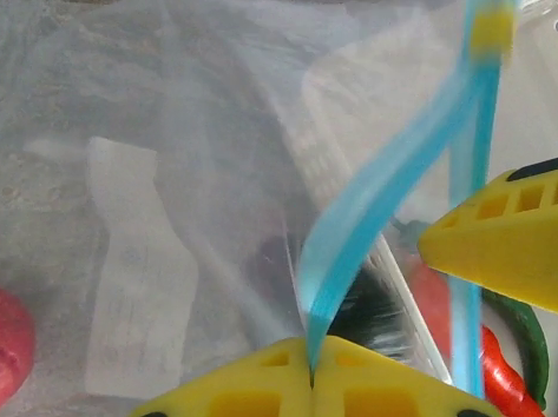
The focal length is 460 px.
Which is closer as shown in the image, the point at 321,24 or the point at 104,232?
the point at 104,232

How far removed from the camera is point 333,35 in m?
0.31

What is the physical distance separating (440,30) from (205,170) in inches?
8.01

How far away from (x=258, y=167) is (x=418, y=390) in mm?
230

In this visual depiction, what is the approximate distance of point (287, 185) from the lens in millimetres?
294

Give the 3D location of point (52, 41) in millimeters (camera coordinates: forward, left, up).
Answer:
(267, 130, 96)

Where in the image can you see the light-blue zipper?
[392, 178]

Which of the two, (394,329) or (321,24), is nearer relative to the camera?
(394,329)

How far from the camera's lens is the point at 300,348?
0.276ft

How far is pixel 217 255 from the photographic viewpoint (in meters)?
0.28

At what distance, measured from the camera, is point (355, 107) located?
0.31m

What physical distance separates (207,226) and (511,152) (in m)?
0.23

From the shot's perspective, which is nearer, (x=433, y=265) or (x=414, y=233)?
(x=433, y=265)

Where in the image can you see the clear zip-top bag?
[190, 141]

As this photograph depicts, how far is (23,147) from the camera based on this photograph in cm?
25.9

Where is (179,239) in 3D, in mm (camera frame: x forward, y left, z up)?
(275, 58, -18)

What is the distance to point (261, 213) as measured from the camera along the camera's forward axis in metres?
0.29

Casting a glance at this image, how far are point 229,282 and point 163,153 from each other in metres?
0.09

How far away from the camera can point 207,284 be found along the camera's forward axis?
27.6 centimetres
